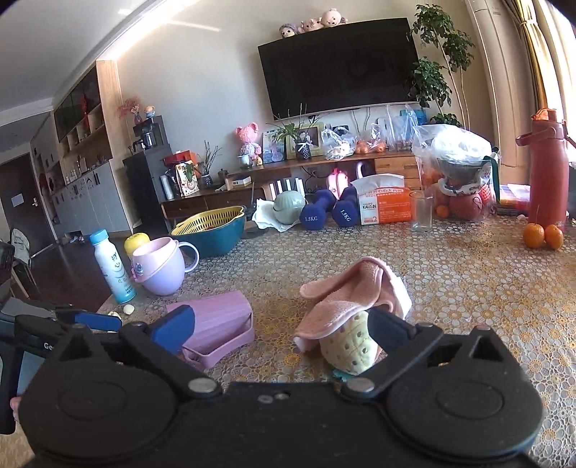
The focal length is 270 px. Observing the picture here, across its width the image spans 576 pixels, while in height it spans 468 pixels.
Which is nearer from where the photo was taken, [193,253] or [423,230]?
[423,230]

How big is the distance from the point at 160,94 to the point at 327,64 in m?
1.81

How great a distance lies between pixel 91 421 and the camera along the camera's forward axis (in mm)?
36

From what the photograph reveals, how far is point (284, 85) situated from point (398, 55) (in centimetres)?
91.5

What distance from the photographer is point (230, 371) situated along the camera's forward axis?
0.29 metres

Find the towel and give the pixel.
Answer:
(352,292)

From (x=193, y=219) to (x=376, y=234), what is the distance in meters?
0.47

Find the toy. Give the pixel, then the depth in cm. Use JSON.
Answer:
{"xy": [348, 345], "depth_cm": 23.0}

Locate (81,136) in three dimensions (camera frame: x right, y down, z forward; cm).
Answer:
(-286.3, -154.7, 274.3)

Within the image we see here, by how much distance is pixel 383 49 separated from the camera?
55.98 inches

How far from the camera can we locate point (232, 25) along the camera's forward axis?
1.78 m

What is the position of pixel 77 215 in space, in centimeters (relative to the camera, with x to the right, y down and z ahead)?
(-327.9, -48.3, 332.7)

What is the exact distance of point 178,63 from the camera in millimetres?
2111

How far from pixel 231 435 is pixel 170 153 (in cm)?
297.5

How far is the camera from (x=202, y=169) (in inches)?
98.51

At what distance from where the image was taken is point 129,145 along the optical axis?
2671 mm

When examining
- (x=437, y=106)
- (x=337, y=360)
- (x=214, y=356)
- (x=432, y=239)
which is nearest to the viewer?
(x=337, y=360)

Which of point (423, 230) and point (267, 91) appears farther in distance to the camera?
point (267, 91)

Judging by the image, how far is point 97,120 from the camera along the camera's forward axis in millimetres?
2546
